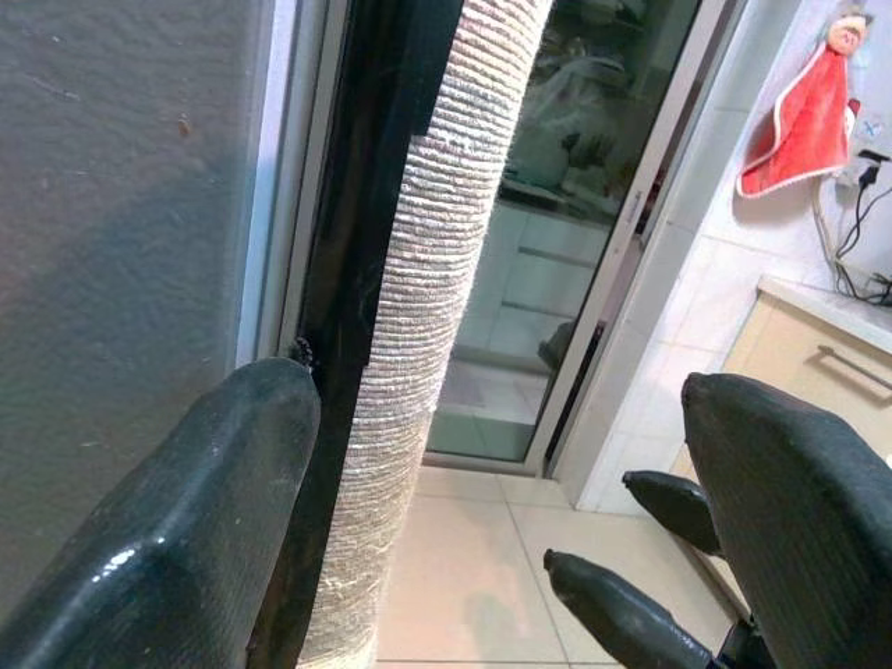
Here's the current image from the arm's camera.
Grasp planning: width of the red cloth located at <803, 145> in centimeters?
16.5
